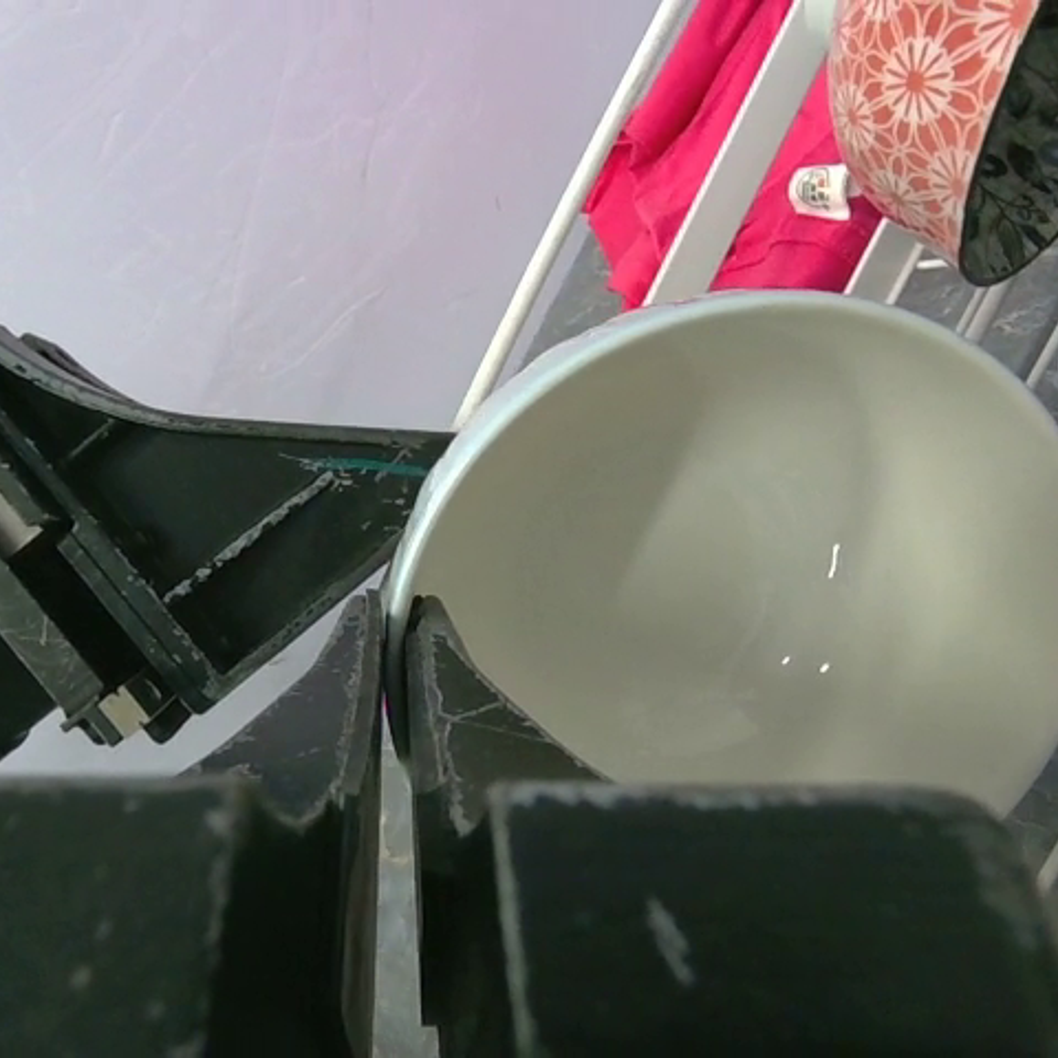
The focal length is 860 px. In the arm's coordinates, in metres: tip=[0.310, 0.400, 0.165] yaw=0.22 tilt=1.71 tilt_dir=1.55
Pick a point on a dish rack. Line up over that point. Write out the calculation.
Dish rack: at (1039, 320)
Going straight down, the gripper lands at: (668, 750)
Error right in the picture ≈ 0.103 m
Error up in the picture ≈ 0.116 m
Picture right, in the arm's axes = (cos(yaw), sin(yaw)) = (cos(0.22), sin(0.22)) = (0.976, 0.218)
Picture up, in the arm's axes = (-sin(yaw), cos(yaw)) = (-0.218, 0.976)
Move = error right · picture right + error up · picture up = 0.103 · (0.976, 0.218) + 0.116 · (-0.218, 0.976) = (0.075, 0.136) m
New position = tip + move = (0.310, 0.400) + (0.075, 0.136) = (0.385, 0.536) m
Distance to move = √(0.075² + 0.136²) = 0.155 m
Lined up already (within 0.02 m)? 0.155 ≥ 0.02, so no
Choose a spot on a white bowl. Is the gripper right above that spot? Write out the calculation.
White bowl: at (759, 538)
Going straight down, the gripper lands at: (668, 750)
Error right in the picture ≈ 0.039 m
Error up in the picture ≈ 0.020 m
Picture right, in the arm's axes = (cos(yaw), sin(yaw)) = (cos(0.22), sin(0.22)) = (0.976, 0.218)
Picture up, in the arm's axes = (-sin(yaw), cos(yaw)) = (-0.218, 0.976)
Move = error right · picture right + error up · picture up = 0.039 · (0.976, 0.218) + 0.020 · (-0.218, 0.976) = (0.034, 0.028) m
New position = tip + move = (0.310, 0.400) + (0.034, 0.028) = (0.344, 0.428) m
Distance to move = √(0.034² + 0.028²) = 0.044 m
Lined up (within 0.02 m)? 0.044 ≥ 0.02, so no
